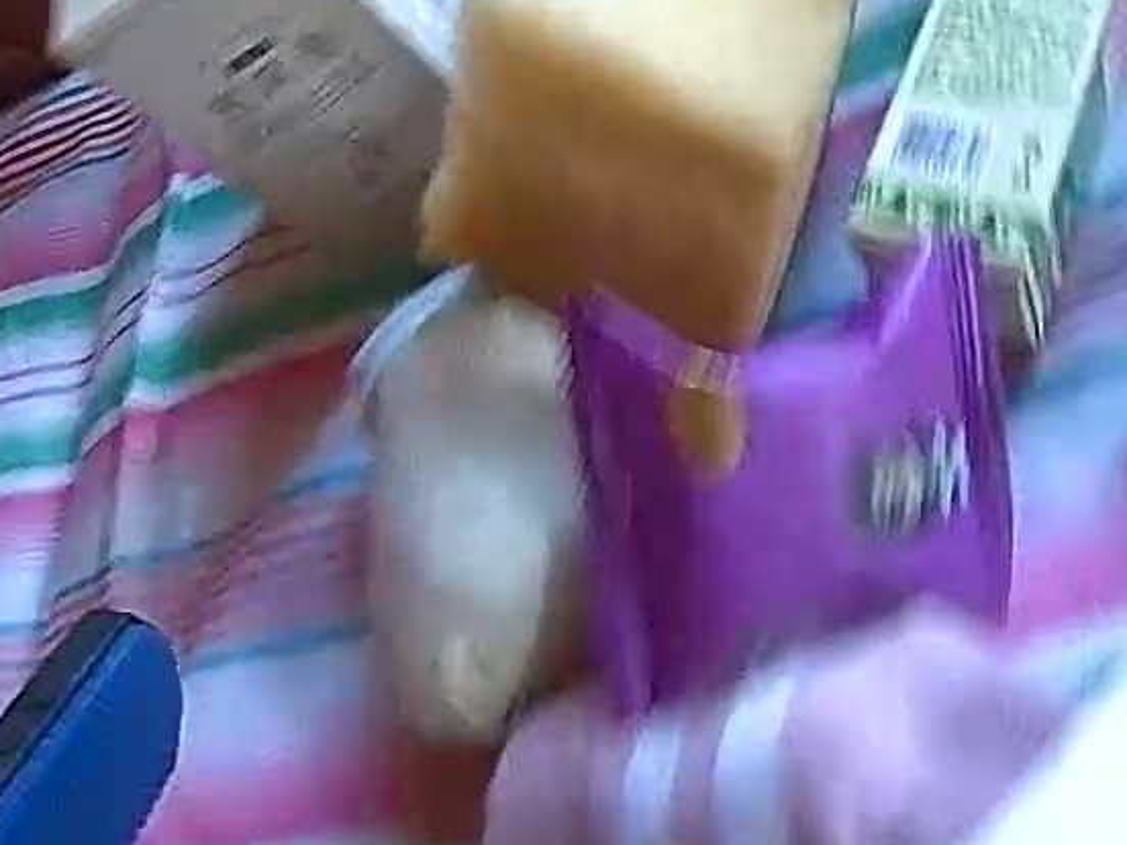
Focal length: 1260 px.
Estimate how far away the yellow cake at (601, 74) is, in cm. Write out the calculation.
True size ≈ 5.5 cm
Endpoints: (459, 34), (824, 137)
Apparent size = √((824 - 459)² + (137 - 34)²) = 379 px
Distance = focal length · true size / apparent size = 1260 · 5.5 / 379 = 18.3 cm
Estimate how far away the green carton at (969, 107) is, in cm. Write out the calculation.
True size ≈ 3.2 cm
Endpoints: (897, 90), (1088, 136)
Apparent size = √((1088 - 897)² + (136 - 90)²) = 196 px
Distance = focal length · true size / apparent size = 1260 · 3.2 / 196 = 20.6 cm
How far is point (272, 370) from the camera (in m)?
0.271
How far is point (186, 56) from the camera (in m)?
0.212
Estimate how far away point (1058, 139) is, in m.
0.188
